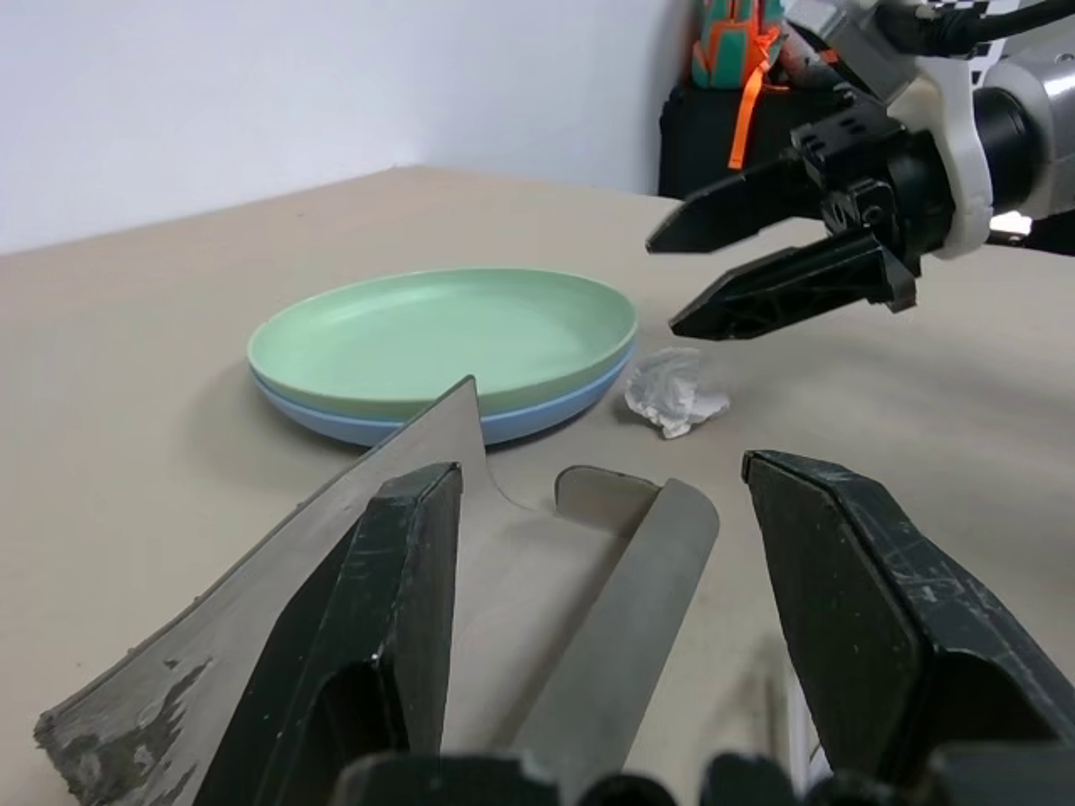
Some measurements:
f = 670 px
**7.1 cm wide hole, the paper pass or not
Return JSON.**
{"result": true}

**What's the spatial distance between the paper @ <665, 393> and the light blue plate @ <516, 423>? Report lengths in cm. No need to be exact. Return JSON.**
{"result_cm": 7}

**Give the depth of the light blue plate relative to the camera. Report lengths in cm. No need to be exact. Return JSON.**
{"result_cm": 27}

